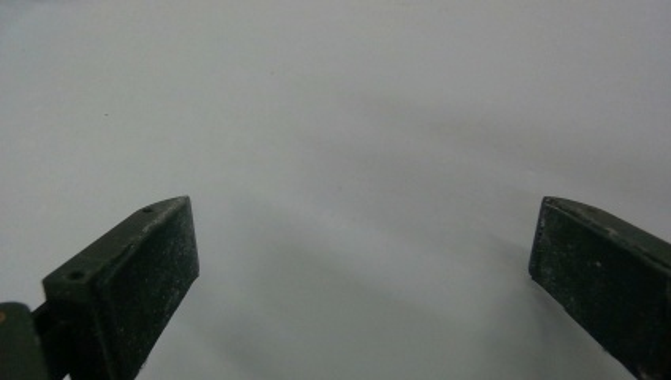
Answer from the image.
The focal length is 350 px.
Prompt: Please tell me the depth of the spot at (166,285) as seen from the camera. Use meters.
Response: about 0.077 m

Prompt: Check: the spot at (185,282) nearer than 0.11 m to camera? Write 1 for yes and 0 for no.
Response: 1

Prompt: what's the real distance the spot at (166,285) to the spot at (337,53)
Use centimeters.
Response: about 12.3 cm

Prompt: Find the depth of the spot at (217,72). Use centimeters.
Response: about 16.3 cm

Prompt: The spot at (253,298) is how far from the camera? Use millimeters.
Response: about 110 mm

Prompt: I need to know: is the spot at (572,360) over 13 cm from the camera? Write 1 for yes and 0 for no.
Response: 0

